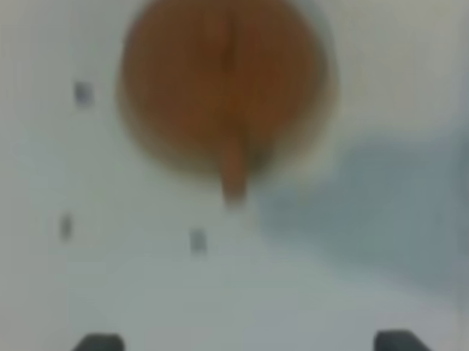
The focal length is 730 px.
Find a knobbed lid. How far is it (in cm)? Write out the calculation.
Pixel: (223, 63)
Edge pixels: (148, 5), (290, 128)
Size in pixels = √((290 - 148)² + (128 - 5)²) = 188 px
Physical size ≈ 8.5 cm
Distance = focal length · physical size / size in pixels = 730 · 8.5 / 188 = 33.0 cm
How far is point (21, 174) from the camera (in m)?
0.37
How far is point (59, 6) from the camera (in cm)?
38.5
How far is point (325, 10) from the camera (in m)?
0.38
